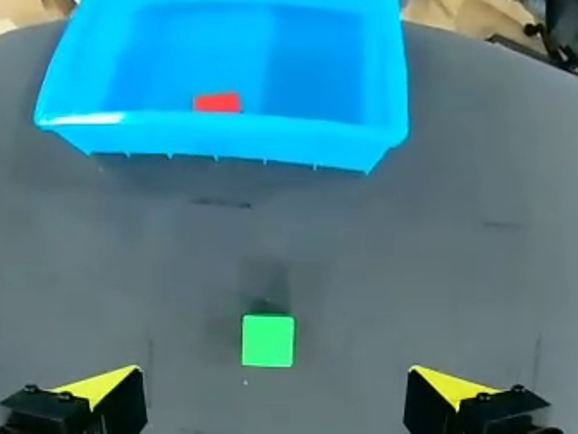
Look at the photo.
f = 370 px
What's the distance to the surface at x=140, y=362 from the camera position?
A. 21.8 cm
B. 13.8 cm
A
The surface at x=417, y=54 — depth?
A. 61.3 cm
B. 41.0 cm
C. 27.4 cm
C
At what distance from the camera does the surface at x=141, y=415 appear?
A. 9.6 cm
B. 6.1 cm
A
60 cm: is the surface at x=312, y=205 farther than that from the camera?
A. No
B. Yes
A
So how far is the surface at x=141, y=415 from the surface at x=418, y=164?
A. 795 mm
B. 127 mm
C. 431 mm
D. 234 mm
D
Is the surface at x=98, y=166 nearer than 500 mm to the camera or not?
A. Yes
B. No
A
